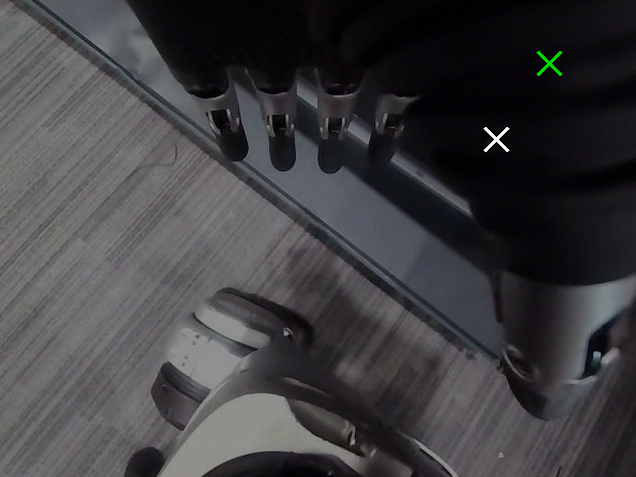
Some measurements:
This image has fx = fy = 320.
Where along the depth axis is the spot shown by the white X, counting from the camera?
The camera is 6.2 cm from the spot shown by the white X.
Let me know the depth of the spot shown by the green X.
Around 5.0 cm.
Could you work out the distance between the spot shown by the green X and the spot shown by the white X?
They're about 1.4 cm apart.
